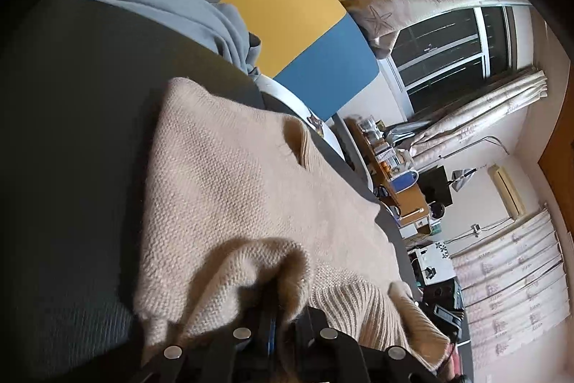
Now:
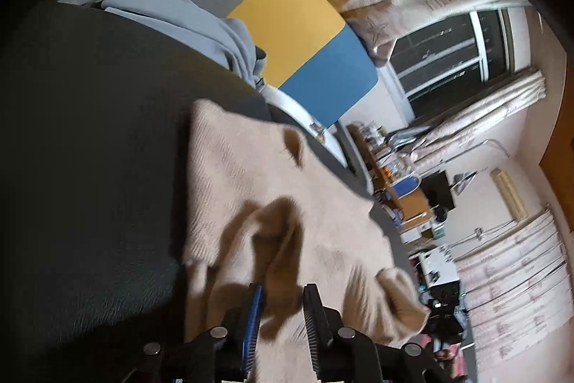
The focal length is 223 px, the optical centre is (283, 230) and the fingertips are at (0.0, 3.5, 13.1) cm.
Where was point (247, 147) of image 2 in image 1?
[236, 138]
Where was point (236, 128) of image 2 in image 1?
[221, 113]
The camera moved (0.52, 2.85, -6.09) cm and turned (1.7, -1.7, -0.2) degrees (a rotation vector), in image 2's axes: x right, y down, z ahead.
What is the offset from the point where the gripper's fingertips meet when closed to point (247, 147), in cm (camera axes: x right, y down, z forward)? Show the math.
In image 1: (236, 138)
Lens distortion: small
Corrected for the turn = (236, 138) rotated by (-1.7, 1.7, 0.2) degrees = (244, 146)
Parallax in x = 244 - 247 = -3 px, too small to triangulate
Estimated depth: about 21.1 cm
Right of the camera: about -3.6 cm
Down from the camera: about -8.3 cm
Offset = (right, down, depth) - fingertips = (-3.6, -8.3, 21.1) - (0.0, 3.5, 13.1) = (-3.6, -11.8, 8.0) cm
Between the fingers? no
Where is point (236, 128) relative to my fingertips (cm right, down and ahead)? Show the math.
In image 1: (221, 113)
Lens distortion: too large to triangulate
Estimated depth: about 20.8 cm
Right of the camera: about -4.9 cm
Down from the camera: about -10.4 cm
Offset = (right, down, depth) - fingertips = (-4.9, -10.4, 20.8) - (0.0, 3.5, 13.1) = (-4.9, -13.9, 7.7) cm
Between the fingers? no
